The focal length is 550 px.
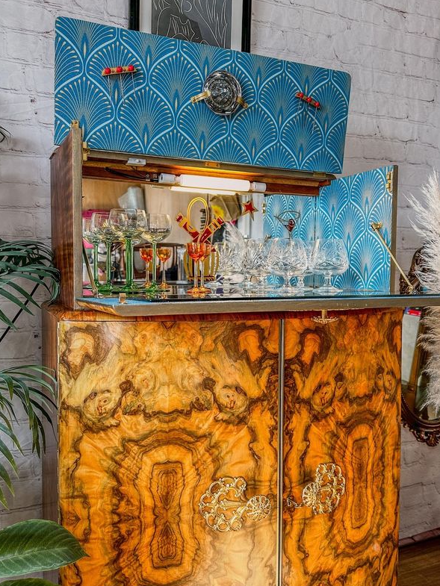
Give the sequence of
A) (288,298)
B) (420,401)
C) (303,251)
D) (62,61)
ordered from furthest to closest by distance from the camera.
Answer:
(420,401)
(303,251)
(62,61)
(288,298)

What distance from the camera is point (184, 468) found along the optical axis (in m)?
1.37

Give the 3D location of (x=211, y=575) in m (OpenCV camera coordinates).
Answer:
(-0.02, 0.73, 1.41)

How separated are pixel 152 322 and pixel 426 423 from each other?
5.29 feet

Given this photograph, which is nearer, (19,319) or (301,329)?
(301,329)

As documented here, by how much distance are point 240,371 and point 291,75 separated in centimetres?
98

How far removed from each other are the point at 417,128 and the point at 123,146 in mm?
1623

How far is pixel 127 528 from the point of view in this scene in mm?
1325

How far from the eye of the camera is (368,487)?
1646mm

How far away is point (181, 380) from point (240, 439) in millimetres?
232

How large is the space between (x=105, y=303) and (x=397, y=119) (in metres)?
1.95

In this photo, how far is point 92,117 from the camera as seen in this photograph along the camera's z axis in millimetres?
1544

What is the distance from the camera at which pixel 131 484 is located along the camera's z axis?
1.32 metres

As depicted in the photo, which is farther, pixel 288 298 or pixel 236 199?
pixel 236 199

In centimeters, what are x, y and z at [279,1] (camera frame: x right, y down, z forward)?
(24, -117, 225)

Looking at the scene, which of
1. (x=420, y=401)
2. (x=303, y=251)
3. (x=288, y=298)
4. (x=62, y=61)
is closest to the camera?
(x=288, y=298)

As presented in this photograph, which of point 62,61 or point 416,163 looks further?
point 416,163

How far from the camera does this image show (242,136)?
5.71 ft

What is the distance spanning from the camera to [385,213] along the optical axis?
1762 mm

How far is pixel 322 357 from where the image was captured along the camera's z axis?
1.52 m

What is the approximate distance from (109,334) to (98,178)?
26.9 inches

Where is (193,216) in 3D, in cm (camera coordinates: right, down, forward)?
(-9, -26, 193)

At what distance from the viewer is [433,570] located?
236 centimetres
